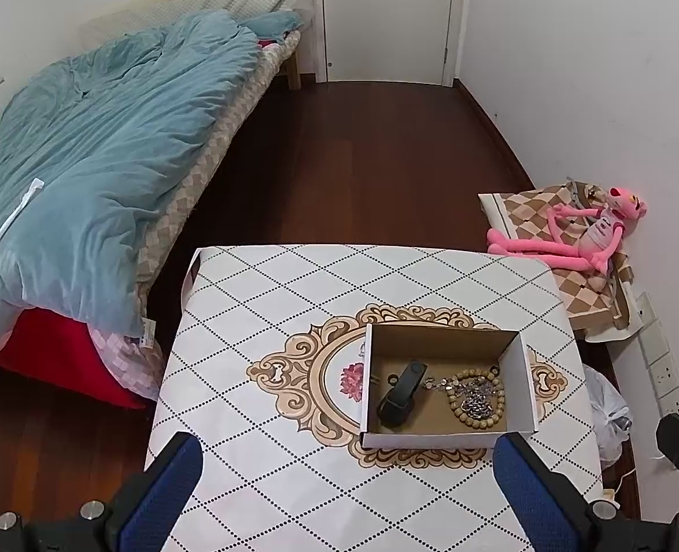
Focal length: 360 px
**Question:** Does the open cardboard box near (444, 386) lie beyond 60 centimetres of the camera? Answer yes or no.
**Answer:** no

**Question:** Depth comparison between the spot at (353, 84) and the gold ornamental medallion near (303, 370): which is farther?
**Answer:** I think the spot at (353, 84).

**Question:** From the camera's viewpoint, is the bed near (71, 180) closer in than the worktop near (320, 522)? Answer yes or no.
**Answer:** no

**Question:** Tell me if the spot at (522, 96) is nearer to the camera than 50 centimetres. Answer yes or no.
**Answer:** no

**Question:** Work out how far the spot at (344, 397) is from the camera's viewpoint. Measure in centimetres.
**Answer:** 39.9 centimetres from the camera.

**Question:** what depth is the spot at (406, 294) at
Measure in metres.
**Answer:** Estimated at 0.493 metres.

